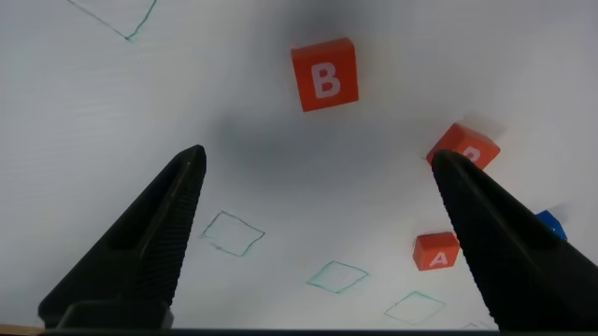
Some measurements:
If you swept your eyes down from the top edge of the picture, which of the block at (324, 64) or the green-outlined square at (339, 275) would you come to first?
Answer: The block.
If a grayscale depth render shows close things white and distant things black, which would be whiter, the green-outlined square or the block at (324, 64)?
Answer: The block.
